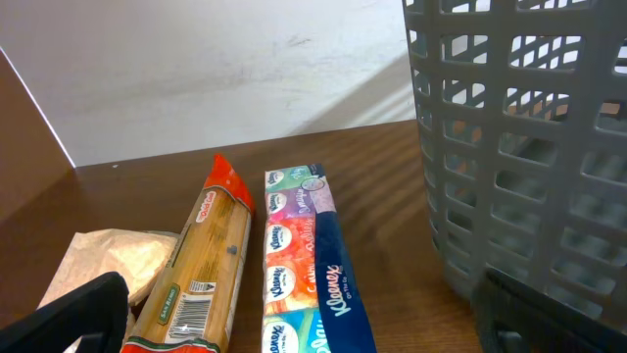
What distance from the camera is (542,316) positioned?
0.214ft

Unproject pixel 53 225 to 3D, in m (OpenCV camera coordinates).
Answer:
(-0.403, 0.074, 0.485)

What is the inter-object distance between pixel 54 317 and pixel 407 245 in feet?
1.028

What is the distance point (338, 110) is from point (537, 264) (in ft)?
1.508

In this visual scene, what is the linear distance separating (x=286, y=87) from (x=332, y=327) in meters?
0.459

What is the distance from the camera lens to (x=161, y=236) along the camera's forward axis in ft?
1.150

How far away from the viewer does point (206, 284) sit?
0.279 meters

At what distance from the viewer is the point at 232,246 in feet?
1.076

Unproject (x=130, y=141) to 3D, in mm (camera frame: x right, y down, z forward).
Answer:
(-372, -71, 640)

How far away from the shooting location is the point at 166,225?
1.440ft

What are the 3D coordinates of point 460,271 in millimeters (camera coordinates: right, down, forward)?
(117, 75, 252)

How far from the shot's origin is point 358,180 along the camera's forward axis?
0.458 m

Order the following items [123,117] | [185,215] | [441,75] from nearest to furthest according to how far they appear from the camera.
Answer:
[441,75] → [185,215] → [123,117]

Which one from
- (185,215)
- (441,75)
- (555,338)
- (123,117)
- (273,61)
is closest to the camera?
(555,338)

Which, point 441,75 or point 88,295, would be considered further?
point 441,75

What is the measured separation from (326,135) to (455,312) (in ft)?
1.332

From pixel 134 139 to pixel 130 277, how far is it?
0.416m

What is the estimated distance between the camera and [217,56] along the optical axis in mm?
555

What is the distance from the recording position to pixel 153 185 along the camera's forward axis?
54.6 centimetres

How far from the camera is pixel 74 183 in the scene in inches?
23.60

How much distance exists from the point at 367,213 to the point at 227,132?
0.359 metres

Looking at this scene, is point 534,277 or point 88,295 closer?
point 88,295

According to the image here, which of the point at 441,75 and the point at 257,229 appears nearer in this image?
the point at 441,75
